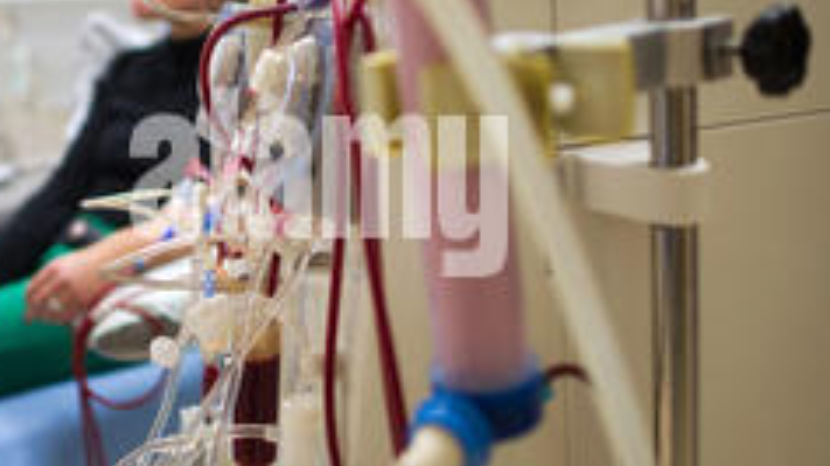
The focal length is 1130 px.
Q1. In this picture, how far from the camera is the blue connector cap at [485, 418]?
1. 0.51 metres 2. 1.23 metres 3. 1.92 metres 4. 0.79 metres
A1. 1

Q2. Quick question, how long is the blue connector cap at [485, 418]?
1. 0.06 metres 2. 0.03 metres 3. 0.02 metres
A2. 1

